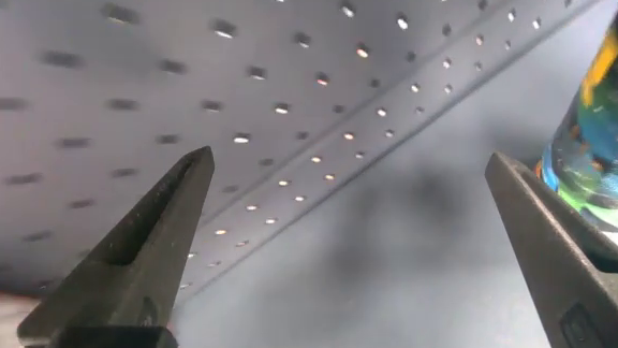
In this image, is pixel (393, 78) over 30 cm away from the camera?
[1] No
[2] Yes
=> 1
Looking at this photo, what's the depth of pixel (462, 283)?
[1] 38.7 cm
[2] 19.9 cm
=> 2
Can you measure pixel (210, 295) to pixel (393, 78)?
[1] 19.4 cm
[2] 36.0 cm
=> 1
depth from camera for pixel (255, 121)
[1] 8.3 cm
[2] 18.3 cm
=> 2
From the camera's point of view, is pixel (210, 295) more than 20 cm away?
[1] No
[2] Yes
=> 2
